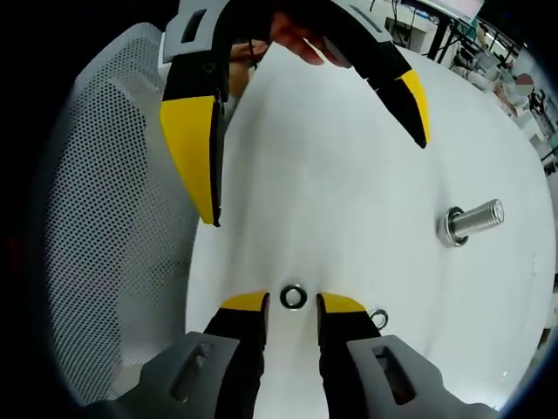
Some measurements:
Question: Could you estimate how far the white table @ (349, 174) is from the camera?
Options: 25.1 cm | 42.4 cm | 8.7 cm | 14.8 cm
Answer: 14.8 cm

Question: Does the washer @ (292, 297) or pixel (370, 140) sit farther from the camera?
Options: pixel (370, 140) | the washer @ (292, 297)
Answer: pixel (370, 140)

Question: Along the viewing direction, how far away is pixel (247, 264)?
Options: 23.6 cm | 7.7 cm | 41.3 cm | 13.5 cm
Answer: 13.5 cm

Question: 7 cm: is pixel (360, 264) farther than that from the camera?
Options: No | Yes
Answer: Yes

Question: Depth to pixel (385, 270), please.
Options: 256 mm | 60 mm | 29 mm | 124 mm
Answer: 124 mm

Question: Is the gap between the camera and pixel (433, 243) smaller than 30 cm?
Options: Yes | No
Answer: Yes

